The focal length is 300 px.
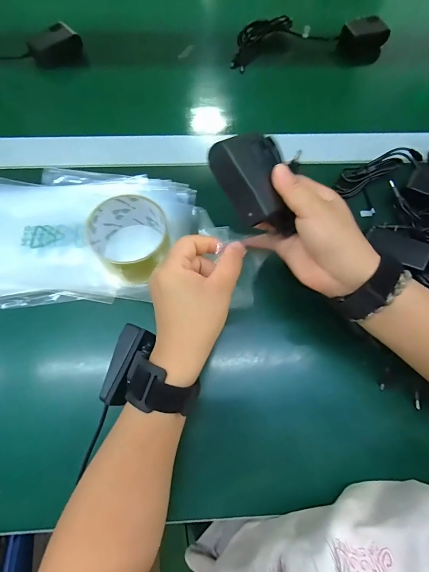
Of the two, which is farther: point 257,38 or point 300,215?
point 257,38

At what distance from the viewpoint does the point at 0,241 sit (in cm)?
35.8

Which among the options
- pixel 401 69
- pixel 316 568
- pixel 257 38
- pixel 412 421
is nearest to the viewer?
pixel 316 568

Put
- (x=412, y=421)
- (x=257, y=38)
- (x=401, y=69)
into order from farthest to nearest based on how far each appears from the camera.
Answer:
1. (x=401, y=69)
2. (x=257, y=38)
3. (x=412, y=421)

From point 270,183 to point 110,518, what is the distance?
0.28 m

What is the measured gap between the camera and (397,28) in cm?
79.4

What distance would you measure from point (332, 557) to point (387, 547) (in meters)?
0.04

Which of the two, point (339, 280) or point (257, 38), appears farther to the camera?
point (257, 38)

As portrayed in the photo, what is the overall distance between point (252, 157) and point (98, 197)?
223 millimetres

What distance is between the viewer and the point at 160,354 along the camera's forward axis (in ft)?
0.79

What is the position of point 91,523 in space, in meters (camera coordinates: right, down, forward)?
(-0.088, 0.171, 0.219)

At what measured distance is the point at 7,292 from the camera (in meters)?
0.34

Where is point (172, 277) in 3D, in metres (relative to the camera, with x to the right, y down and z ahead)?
(-0.032, -0.006, 0.233)

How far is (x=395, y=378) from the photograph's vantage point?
314mm

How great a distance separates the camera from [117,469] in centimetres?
23.2

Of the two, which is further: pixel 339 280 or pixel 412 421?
pixel 412 421

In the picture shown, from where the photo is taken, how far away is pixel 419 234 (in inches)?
13.61

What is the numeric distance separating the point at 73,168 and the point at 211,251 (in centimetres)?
26.1

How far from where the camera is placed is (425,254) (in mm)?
328

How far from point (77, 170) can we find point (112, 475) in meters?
0.35

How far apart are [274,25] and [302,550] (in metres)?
0.69

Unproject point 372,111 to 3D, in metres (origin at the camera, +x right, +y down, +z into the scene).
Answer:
(0.543, -0.600, 1.042)

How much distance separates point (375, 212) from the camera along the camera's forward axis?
0.39 m
